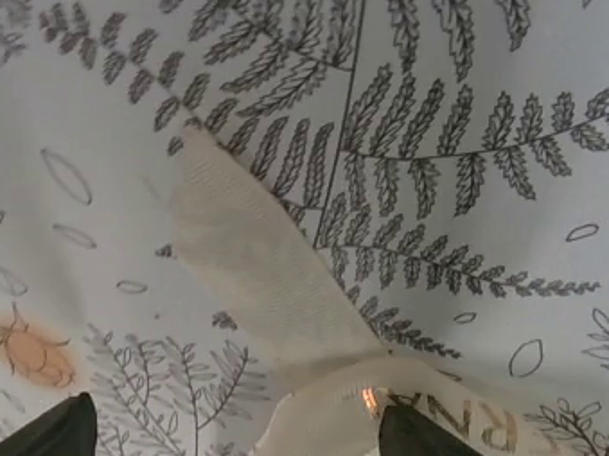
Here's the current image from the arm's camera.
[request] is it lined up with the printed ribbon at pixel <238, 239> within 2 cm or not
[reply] No
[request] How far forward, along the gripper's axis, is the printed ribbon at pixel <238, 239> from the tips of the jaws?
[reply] 1.4 cm
